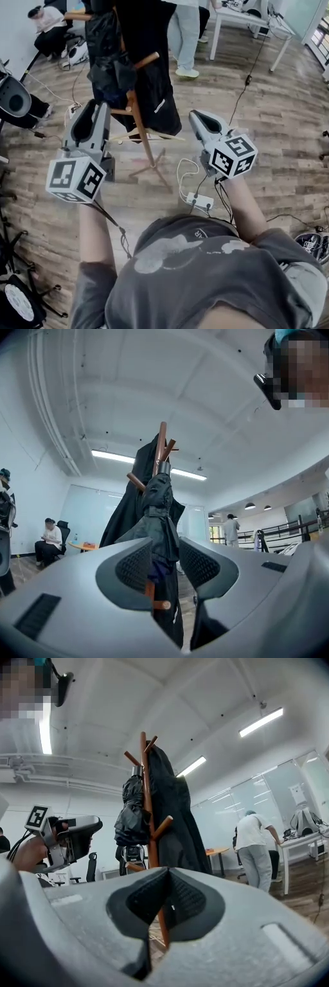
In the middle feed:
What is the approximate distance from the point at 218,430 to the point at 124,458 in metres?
2.78

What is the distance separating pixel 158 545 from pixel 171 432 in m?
3.07

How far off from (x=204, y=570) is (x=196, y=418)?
2984 millimetres

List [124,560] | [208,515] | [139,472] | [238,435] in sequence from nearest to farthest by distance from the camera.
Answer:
1. [124,560]
2. [139,472]
3. [238,435]
4. [208,515]

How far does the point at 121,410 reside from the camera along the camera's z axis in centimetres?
193.2

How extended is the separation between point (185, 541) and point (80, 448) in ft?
12.39

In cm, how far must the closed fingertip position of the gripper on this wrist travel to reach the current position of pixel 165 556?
6.9

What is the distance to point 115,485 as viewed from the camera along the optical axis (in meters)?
3.21

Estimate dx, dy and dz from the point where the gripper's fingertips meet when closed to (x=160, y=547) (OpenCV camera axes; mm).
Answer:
(-16, 41, 43)

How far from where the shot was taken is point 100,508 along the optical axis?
9.224 ft

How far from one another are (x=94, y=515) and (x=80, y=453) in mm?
2153

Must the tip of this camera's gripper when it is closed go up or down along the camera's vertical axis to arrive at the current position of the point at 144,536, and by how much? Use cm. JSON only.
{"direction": "down", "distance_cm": 2.4}

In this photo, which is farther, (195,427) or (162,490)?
(195,427)

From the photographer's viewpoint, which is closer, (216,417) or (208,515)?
(216,417)

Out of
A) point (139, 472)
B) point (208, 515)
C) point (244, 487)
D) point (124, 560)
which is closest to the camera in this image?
point (124, 560)

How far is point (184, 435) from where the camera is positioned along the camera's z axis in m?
2.62

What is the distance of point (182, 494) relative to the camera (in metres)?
4.18

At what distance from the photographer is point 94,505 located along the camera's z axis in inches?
108.93

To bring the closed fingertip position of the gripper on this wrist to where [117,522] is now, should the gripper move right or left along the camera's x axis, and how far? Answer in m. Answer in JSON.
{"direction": "left", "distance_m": 0.169}

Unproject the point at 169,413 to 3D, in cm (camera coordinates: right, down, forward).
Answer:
(11.6, -203.2, 206.7)

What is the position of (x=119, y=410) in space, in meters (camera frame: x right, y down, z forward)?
(-1.170, -2.161, 1.929)

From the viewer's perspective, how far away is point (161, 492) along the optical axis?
0.21 metres

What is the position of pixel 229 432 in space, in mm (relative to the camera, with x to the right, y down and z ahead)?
(1934, -1809, 2270)

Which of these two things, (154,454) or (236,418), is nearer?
(154,454)

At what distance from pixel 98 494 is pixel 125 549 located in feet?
11.82

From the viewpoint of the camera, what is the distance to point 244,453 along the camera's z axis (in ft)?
8.58

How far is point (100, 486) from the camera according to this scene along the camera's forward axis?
3.02 meters
